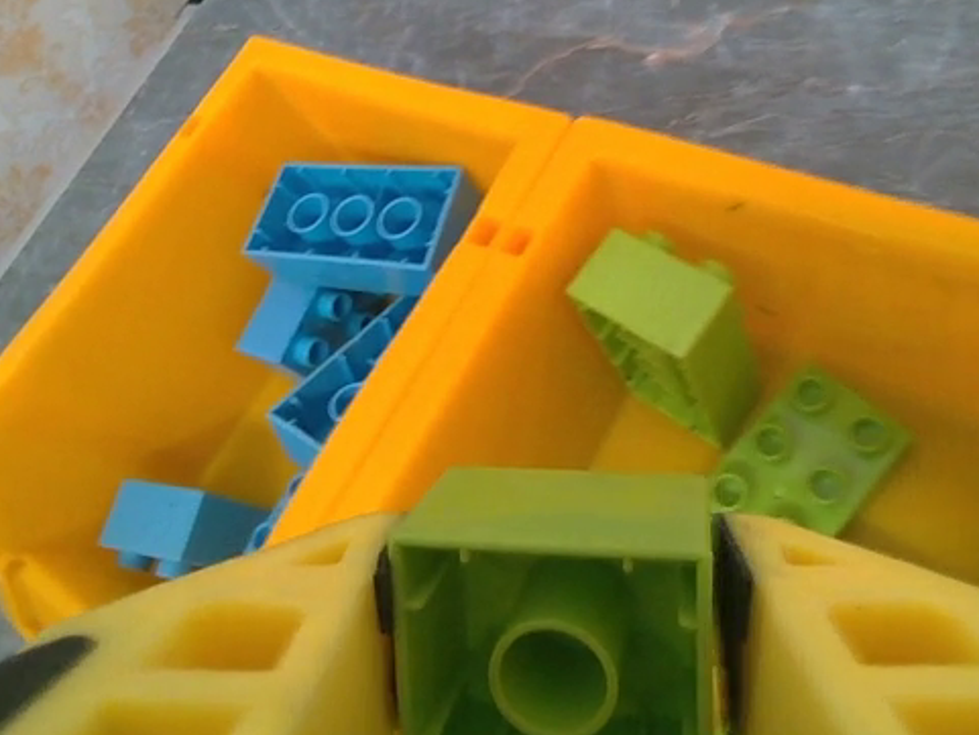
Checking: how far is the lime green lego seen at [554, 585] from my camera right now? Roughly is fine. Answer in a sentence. It's about 79 mm away.
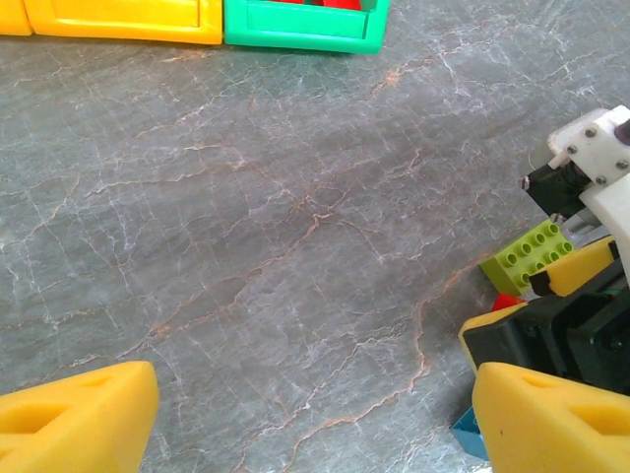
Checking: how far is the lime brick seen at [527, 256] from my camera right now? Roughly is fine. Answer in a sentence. It's about 276 mm away.
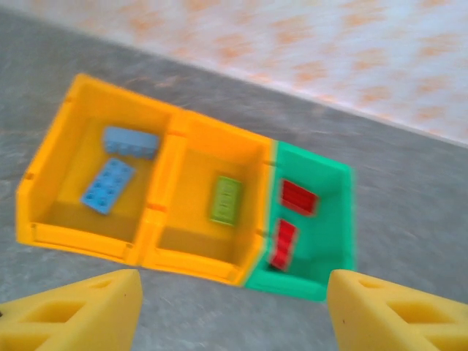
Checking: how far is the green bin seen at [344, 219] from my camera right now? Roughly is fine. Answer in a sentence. It's about 371 mm away.
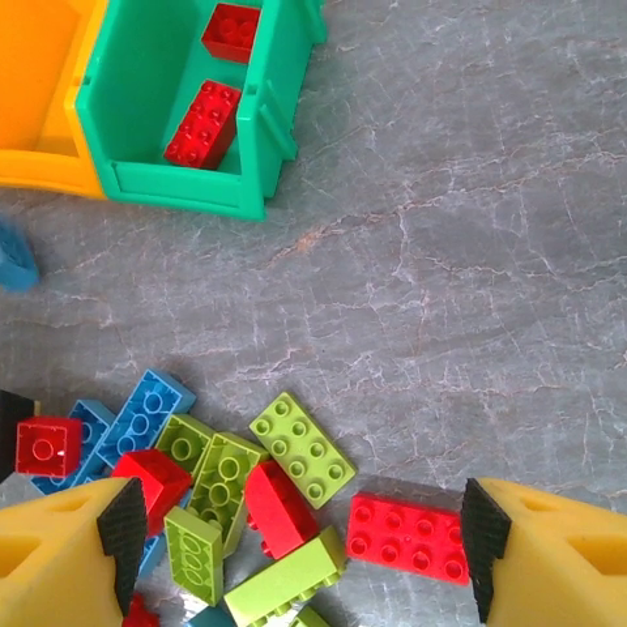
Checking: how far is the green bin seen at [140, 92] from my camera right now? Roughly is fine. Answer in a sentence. It's about 350 mm away.
